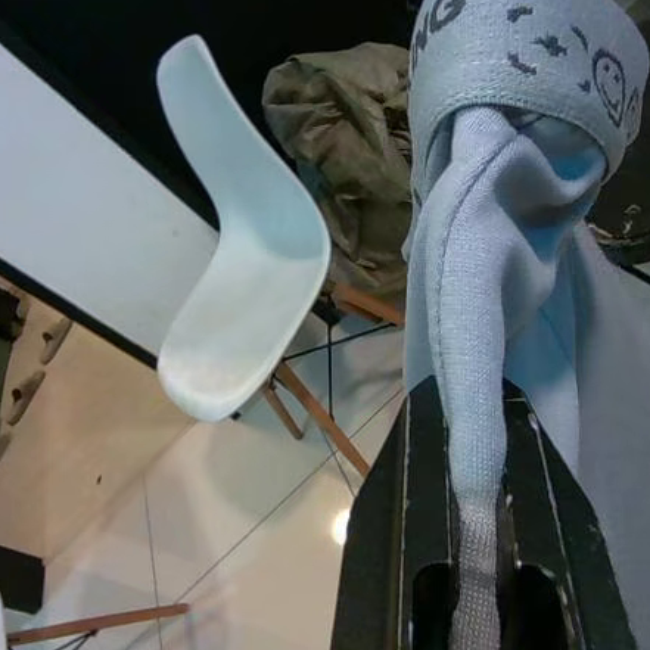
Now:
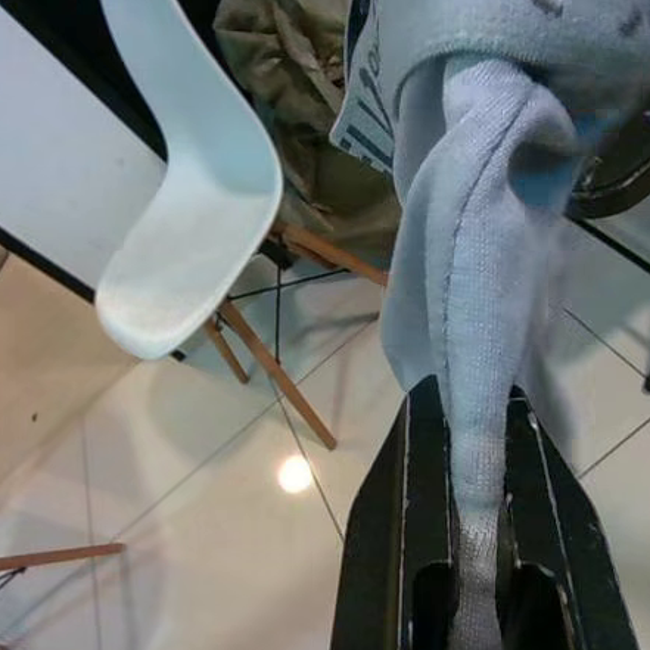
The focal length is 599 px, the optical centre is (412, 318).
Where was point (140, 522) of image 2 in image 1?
[202, 582]
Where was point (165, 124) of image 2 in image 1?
[216, 196]
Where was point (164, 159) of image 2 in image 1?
[216, 229]
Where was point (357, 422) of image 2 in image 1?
hidden
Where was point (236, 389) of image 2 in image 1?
[291, 446]
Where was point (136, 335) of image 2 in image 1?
[198, 398]
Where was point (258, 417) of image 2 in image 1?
[314, 472]
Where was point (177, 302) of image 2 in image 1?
[235, 365]
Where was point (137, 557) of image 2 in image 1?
[201, 618]
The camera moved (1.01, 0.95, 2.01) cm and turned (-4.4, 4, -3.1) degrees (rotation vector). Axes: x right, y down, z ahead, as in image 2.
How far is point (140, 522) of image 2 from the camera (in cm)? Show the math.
Same point in image 1: (202, 582)
Lens distortion: small
Without the rotation = (202, 582) rotated by (4.4, -4, 3.1) degrees = (148, 523)
Shift in x = 148 - 140 = 8 px, too small to triangulate
Depth ≈ 118.5 cm
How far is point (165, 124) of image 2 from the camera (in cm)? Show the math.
Same point in image 1: (216, 196)
Lens distortion: small
Without the rotation = (216, 196) rotated by (4.4, -4, 3.1) degrees = (173, 131)
Shift in x = 173 - 165 = 8 px, too small to triangulate
Depth ≈ 101.6 cm
